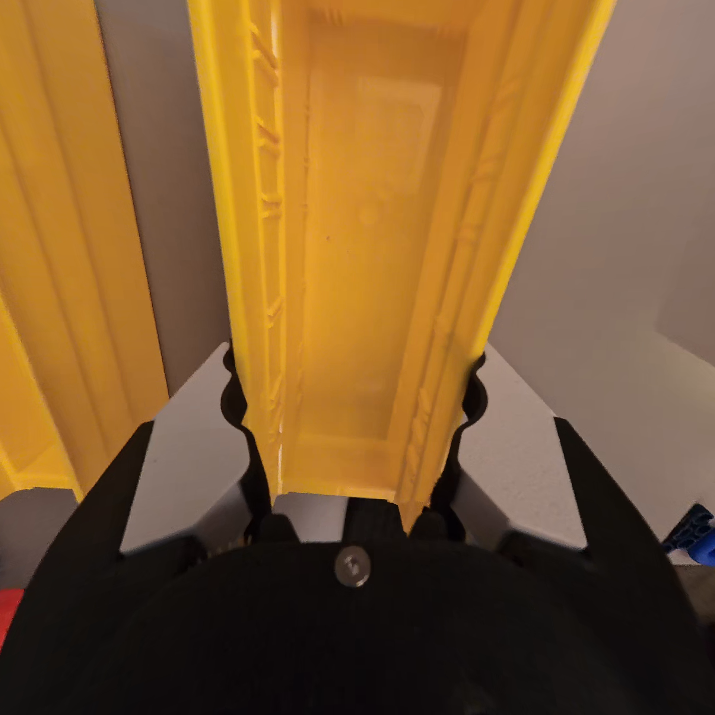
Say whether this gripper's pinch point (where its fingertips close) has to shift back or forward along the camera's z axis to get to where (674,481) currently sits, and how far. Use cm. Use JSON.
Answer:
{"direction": "forward", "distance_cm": 15.8}

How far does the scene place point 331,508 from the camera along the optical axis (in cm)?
31.2

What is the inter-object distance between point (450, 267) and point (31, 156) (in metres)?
0.172

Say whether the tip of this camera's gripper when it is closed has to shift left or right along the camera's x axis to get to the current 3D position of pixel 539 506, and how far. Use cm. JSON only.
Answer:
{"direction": "right", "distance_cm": 4.0}

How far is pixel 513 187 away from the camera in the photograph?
99 mm

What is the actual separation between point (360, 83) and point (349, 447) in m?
0.231

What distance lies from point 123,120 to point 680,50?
0.979 ft

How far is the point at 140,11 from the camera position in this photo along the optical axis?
0.472ft

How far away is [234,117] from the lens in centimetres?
9.0

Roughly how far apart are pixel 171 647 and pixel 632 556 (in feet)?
0.254

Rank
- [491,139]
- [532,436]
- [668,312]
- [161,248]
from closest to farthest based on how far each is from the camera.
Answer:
1. [532,436]
2. [491,139]
3. [161,248]
4. [668,312]

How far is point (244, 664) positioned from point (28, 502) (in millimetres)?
409

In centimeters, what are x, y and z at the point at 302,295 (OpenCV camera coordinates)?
(-3.6, -4.1, 19.7)

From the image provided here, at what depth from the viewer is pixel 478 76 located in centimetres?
12.9

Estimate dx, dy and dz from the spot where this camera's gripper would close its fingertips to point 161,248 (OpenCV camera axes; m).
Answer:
(-0.124, -0.057, 0.039)

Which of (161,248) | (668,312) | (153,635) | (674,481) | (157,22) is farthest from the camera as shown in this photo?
(674,481)

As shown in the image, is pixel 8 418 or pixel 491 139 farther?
pixel 8 418

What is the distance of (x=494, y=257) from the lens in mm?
107

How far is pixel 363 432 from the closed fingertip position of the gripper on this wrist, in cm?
12.1

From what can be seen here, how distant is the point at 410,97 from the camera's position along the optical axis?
0.508 feet

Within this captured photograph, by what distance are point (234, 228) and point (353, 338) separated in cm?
12.8

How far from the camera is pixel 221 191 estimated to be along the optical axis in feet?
0.303

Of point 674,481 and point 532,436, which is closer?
point 532,436

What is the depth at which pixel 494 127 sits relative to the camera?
4.46 inches

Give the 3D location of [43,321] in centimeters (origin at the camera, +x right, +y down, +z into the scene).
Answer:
(-12.5, -1.4, 12.0)

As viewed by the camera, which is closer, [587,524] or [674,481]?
[587,524]

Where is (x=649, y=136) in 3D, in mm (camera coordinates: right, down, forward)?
(170, -128, 175)
